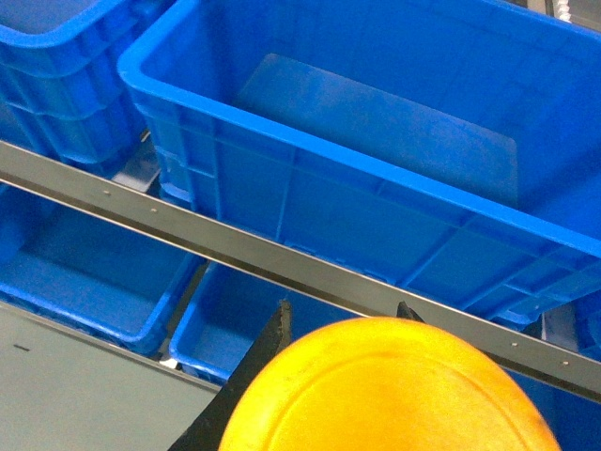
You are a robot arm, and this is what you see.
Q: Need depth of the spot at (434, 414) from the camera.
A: 71 millimetres.
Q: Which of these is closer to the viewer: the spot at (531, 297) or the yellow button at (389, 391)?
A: The yellow button at (389, 391).
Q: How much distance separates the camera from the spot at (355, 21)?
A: 487 millimetres.
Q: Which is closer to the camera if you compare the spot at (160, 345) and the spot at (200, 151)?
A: The spot at (200, 151).
